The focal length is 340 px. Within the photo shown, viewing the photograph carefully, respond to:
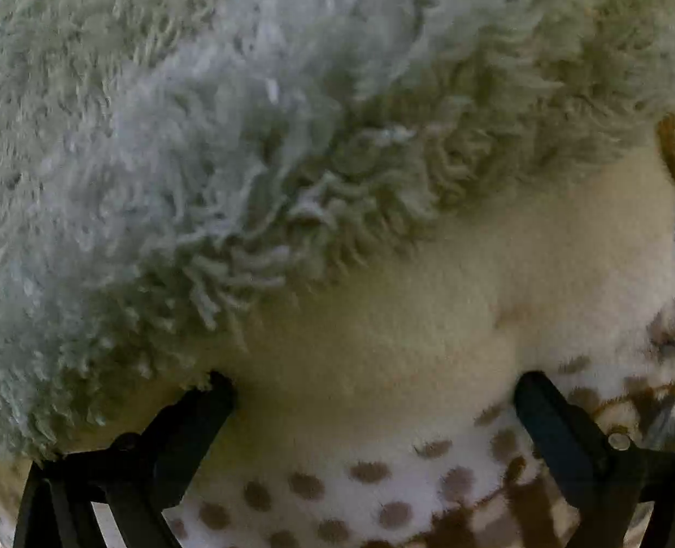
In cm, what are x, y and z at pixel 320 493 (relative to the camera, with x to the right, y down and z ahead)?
(-0.8, 7.6, 10.0)

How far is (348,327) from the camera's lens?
102 mm

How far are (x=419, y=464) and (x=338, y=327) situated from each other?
0.180ft

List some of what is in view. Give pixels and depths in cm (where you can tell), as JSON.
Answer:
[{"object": "blanket", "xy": [429, 328], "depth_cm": 9.9}, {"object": "pants", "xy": [278, 251]}]

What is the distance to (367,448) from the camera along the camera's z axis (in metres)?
0.101

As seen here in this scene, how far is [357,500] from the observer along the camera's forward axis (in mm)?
98

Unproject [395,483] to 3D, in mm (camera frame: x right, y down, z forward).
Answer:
(18, 72, 99)

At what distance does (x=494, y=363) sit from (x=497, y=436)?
27mm

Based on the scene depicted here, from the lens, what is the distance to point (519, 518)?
0.284ft

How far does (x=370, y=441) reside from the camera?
0.102m

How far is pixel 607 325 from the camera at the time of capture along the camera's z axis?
0.307ft

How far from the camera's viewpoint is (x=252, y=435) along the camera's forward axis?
0.344 ft

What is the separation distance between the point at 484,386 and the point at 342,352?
48 mm

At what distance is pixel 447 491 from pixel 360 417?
0.043 m

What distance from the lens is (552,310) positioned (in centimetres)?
9.7
